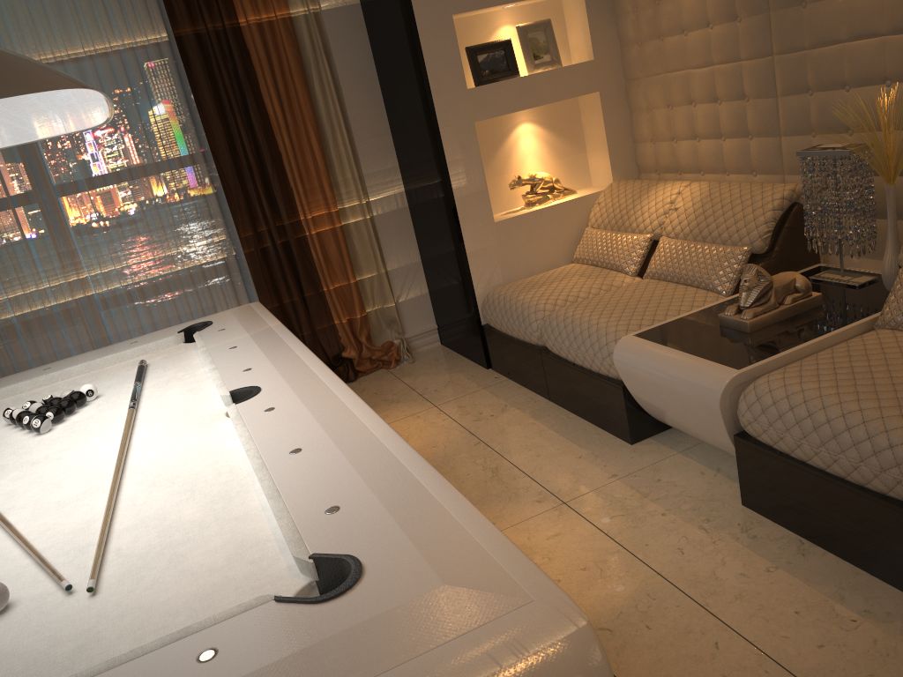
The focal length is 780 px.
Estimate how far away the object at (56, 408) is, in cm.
252.1
